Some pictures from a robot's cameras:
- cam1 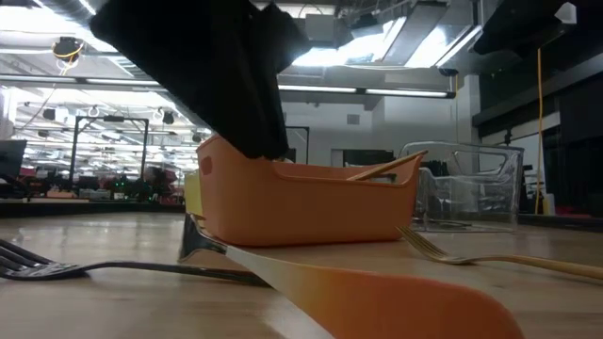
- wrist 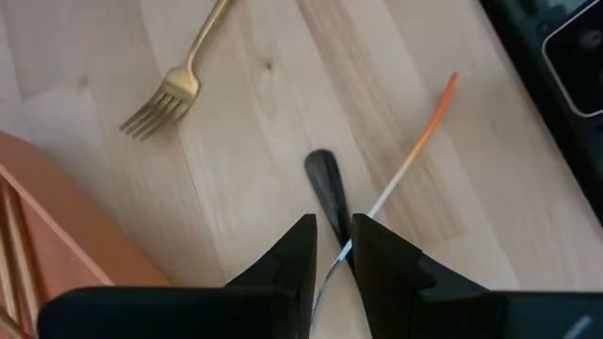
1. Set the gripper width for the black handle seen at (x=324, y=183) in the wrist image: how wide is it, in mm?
Approximately 15mm.
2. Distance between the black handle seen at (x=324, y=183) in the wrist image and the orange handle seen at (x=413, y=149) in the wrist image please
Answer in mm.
Approximately 51mm.
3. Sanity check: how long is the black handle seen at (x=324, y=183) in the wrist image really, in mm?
Approximately 53mm.
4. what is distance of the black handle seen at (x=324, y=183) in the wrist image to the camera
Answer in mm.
Approximately 164mm.
